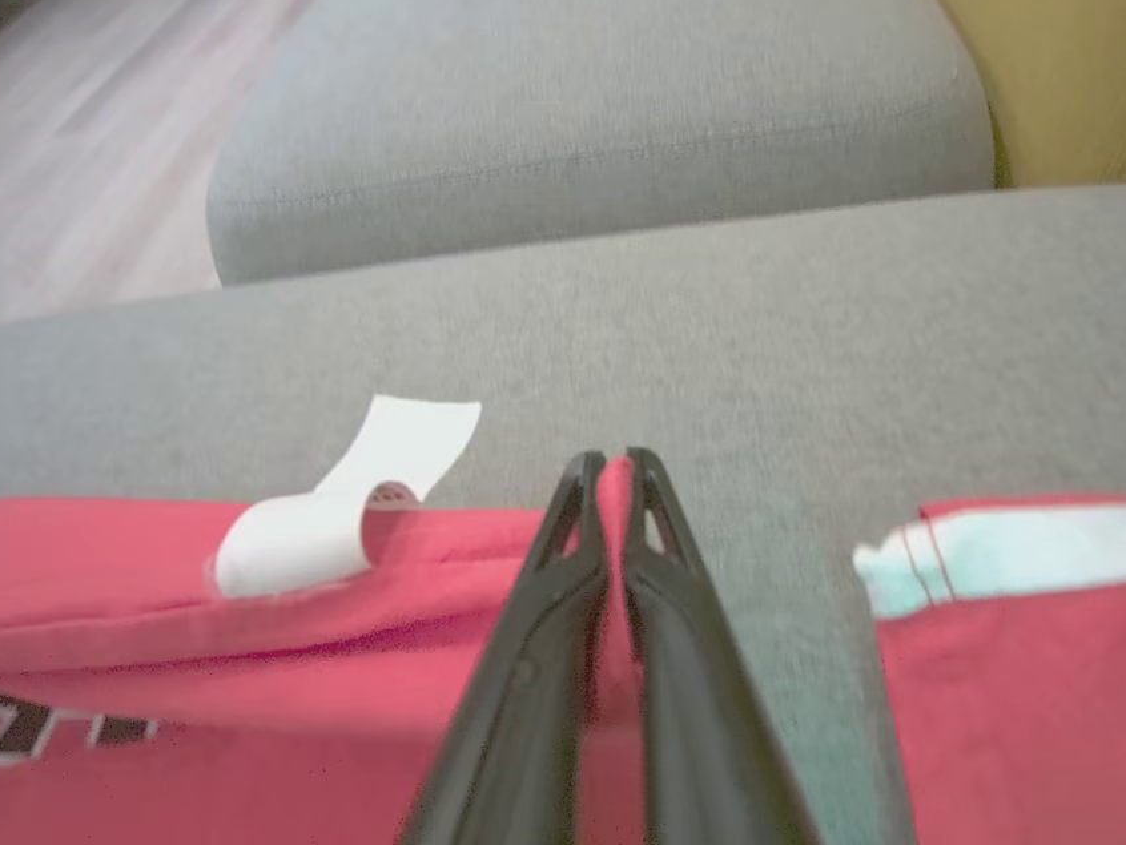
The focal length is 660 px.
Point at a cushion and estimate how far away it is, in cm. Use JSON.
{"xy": [626, 57], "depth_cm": 42.1}
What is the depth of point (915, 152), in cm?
39.6
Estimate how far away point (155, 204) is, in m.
1.130
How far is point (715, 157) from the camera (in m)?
0.397
